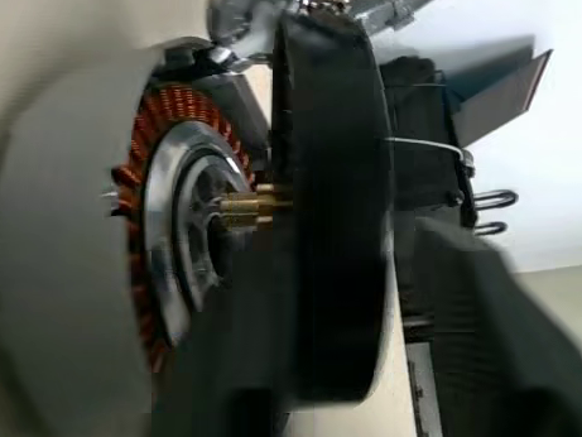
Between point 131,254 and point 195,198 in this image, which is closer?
point 131,254

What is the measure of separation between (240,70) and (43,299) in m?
0.080

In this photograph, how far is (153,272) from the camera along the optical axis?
0.094 metres

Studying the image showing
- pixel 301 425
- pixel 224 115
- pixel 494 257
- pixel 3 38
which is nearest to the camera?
pixel 494 257

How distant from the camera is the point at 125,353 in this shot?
3.23 inches

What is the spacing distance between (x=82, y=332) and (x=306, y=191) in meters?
0.043

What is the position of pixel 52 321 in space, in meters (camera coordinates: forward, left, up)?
(0.083, 0.039, -0.017)

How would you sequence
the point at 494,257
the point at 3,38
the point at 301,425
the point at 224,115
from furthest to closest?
the point at 301,425
the point at 224,115
the point at 3,38
the point at 494,257

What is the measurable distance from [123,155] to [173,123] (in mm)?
33

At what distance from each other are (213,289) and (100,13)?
0.089 metres

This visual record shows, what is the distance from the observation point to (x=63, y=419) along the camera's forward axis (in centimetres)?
9.2

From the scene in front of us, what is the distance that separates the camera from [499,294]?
2.65 inches

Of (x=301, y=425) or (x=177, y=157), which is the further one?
(x=301, y=425)

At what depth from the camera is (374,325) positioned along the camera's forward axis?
80 millimetres

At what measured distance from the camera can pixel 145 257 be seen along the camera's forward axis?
3.64 inches

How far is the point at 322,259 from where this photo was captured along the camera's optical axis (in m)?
0.079

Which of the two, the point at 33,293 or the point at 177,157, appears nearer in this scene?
the point at 33,293

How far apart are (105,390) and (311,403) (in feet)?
0.115

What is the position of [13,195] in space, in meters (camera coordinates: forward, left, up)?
(0.085, 0.047, 0.004)

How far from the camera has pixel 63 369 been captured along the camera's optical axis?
85mm

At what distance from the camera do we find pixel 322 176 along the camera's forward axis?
0.258ft

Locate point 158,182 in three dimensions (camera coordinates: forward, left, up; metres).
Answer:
(0.100, 0.026, 0.007)
